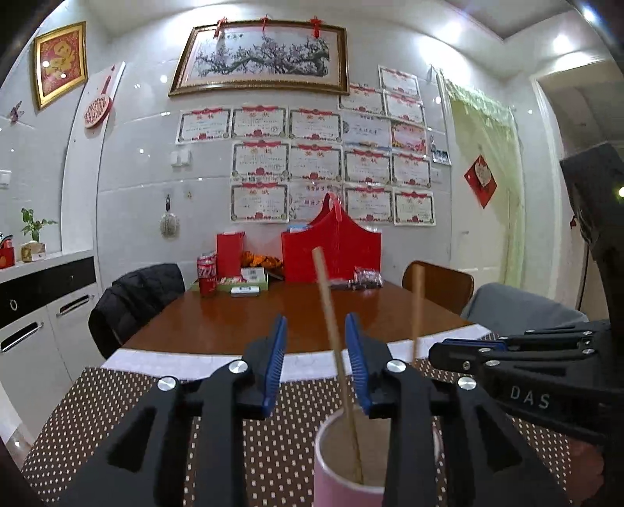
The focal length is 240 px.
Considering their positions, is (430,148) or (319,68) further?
(430,148)

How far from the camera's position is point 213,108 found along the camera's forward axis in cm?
95.4

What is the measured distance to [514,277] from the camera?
156.8cm

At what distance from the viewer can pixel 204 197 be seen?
40.31 inches

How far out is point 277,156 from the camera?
41.68 inches

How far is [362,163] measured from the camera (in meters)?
1.137

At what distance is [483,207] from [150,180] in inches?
85.92

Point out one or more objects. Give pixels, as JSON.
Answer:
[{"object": "wooden chopstick", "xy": [332, 324]}, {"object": "pink cup", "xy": [339, 480]}]

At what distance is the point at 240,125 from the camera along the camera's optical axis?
99.9cm

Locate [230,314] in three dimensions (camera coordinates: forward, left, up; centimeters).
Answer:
(60.0, 22.3, -14.2)

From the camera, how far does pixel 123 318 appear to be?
47.9cm

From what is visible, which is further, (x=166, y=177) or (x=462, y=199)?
(x=462, y=199)

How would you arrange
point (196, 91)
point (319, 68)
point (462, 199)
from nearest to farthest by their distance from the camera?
point (196, 91) → point (319, 68) → point (462, 199)

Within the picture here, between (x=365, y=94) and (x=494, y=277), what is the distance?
5.627ft

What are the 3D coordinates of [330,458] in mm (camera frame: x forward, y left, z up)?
(121, -11, -133)

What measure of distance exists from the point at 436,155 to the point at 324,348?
4.372ft

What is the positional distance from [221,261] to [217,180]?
15.59 inches

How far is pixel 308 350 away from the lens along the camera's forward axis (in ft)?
1.421
